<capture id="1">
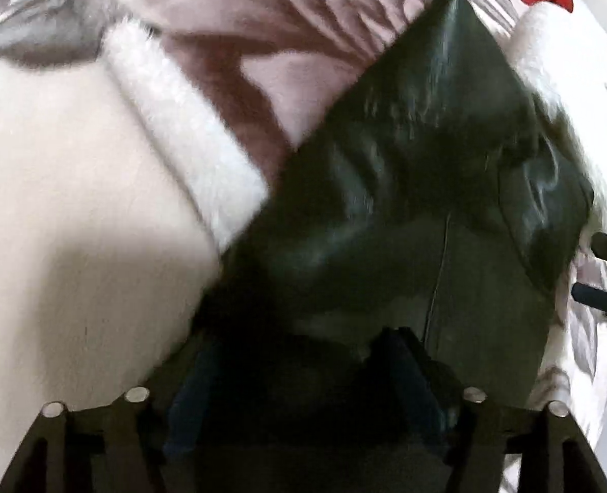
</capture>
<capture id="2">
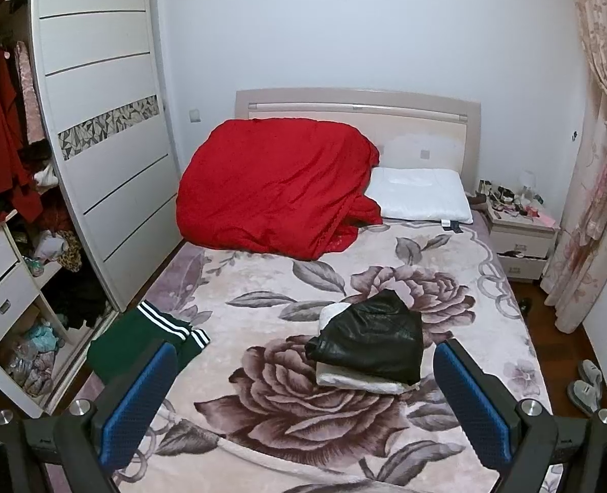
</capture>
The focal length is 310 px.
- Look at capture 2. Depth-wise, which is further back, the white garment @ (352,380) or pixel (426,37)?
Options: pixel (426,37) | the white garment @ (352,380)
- pixel (426,37)
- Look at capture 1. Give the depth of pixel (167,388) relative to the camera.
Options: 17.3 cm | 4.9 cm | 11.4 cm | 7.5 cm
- 7.5 cm
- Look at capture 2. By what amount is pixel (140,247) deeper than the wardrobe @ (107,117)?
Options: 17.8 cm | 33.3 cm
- 33.3 cm
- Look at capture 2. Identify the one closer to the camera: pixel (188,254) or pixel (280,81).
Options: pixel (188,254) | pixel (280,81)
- pixel (188,254)
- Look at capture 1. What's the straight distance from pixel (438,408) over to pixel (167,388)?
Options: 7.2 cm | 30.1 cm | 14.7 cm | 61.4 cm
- 7.2 cm
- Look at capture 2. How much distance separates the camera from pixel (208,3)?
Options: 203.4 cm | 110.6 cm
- 110.6 cm
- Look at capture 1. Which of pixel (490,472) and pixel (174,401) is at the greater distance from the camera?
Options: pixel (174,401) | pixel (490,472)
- pixel (174,401)
